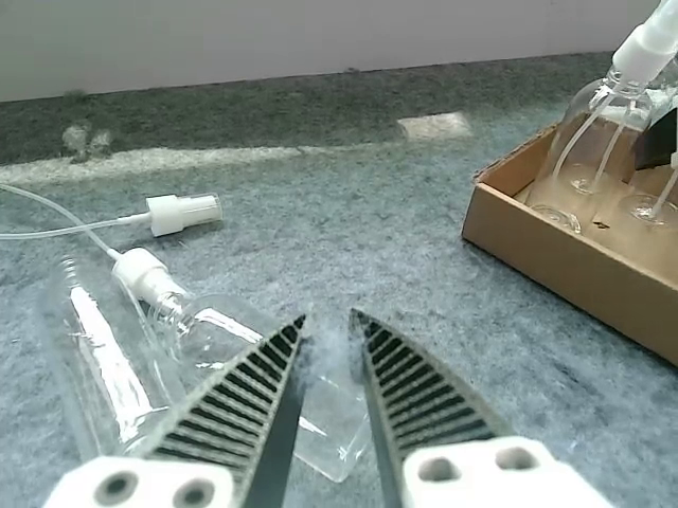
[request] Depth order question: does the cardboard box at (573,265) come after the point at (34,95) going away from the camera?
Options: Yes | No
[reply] No
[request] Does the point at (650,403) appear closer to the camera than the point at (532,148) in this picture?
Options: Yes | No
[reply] Yes
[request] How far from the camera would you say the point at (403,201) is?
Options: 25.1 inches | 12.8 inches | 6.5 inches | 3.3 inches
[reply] 12.8 inches
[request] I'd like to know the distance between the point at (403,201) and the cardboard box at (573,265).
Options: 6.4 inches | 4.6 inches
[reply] 4.6 inches
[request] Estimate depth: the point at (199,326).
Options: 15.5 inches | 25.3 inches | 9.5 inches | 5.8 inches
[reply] 9.5 inches
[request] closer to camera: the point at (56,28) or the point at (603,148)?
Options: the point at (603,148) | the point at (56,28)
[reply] the point at (603,148)
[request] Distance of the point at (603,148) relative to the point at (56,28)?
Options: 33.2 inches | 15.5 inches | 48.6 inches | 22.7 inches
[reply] 15.5 inches
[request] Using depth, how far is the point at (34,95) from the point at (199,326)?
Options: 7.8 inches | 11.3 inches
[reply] 11.3 inches
